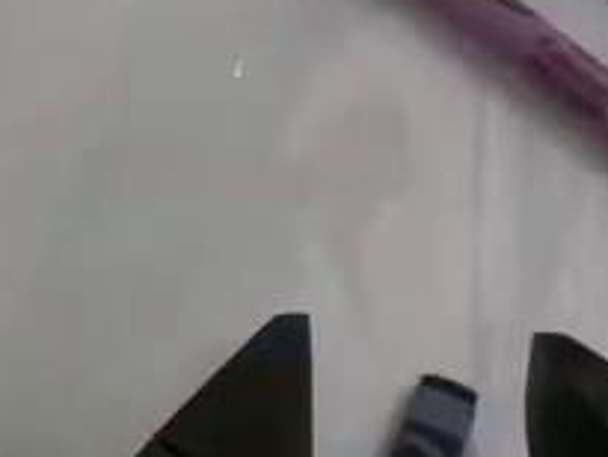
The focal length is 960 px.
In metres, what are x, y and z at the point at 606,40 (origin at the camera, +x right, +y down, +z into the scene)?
(0.049, -0.030, 0.152)

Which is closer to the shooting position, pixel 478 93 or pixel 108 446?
pixel 108 446

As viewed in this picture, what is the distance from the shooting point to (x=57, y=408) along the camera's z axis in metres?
0.12

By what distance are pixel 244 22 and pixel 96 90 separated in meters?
0.03

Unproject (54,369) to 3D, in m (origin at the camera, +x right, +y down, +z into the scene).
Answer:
(-0.032, 0.018, 0.122)

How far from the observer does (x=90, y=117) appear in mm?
135

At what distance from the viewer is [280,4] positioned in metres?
0.15

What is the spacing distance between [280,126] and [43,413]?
0.05 meters

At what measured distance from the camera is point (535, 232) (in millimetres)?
139

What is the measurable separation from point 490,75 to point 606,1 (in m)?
0.03

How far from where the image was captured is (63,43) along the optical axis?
0.14m

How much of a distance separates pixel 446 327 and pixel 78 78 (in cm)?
6.3

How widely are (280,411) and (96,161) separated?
0.206 feet

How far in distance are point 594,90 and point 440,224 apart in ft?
0.10

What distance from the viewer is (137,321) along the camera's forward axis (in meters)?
0.13

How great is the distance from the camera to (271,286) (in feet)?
0.43

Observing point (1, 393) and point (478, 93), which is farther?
point (478, 93)

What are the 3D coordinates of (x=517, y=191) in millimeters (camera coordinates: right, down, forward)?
(32, -6, 141)

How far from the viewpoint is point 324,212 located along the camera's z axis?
135 millimetres

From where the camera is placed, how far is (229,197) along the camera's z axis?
13.4cm
